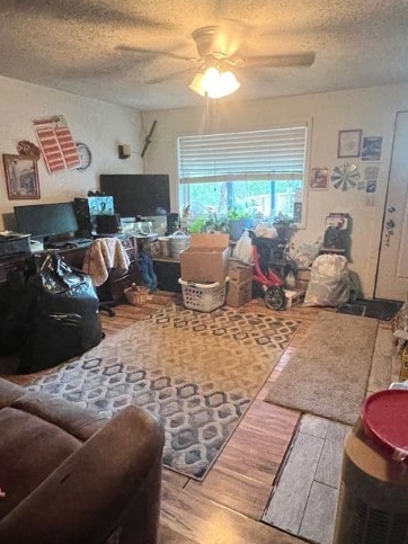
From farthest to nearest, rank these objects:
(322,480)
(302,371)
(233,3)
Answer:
(302,371) > (233,3) > (322,480)

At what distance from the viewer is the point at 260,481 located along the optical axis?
5.14 ft

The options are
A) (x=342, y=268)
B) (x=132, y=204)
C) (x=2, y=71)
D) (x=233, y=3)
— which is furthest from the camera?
(x=132, y=204)

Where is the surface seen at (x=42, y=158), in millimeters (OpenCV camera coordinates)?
(-1689, -1181, 3657)

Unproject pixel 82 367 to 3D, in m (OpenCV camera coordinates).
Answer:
(-0.92, 0.74, 2.60)

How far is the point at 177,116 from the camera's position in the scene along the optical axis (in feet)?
15.2

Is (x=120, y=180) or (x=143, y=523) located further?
(x=120, y=180)

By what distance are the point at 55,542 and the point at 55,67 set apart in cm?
335

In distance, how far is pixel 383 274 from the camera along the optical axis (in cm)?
388

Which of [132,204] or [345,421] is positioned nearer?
[345,421]

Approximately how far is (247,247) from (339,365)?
1.79 metres

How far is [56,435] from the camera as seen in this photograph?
49.5 inches

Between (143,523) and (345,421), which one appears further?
(345,421)

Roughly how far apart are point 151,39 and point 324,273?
2674mm

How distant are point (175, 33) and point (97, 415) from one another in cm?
230

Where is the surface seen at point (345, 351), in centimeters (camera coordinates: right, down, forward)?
(117, 67, 277)

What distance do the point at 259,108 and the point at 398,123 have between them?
1.51 meters

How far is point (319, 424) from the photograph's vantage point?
1.95 meters

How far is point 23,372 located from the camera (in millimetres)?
2547

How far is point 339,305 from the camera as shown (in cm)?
376

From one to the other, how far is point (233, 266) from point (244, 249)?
0.28 meters

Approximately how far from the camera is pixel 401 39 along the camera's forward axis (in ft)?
7.81

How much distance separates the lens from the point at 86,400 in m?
2.20
